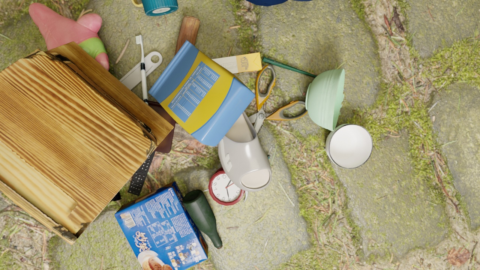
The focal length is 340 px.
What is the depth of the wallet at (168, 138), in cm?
81.9
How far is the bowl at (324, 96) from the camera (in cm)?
83.6
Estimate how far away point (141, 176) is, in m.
0.862
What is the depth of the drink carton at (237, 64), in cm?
83.6
